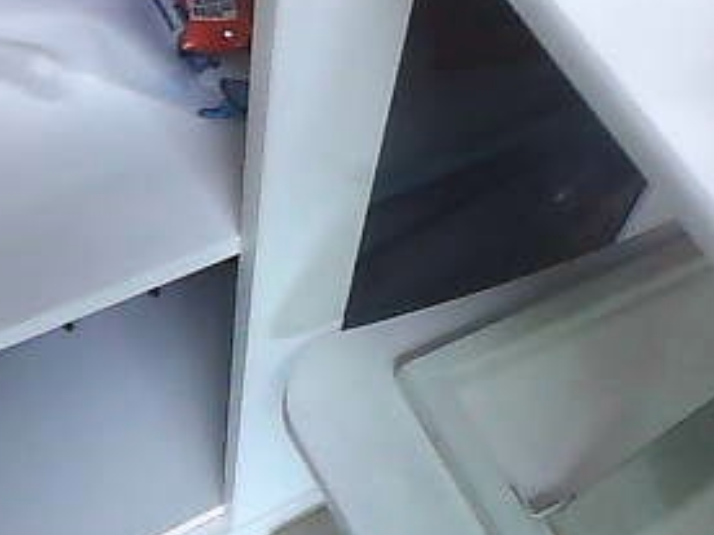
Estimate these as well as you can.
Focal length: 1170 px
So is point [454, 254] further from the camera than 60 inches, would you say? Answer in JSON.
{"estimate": false}

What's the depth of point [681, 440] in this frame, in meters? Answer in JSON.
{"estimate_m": 0.627}

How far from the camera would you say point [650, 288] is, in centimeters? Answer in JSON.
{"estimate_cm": 75.9}

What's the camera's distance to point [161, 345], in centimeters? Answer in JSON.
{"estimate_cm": 109.3}

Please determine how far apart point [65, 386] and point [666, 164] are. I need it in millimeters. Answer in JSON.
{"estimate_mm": 835}

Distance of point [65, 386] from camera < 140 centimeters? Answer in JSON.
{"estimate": true}

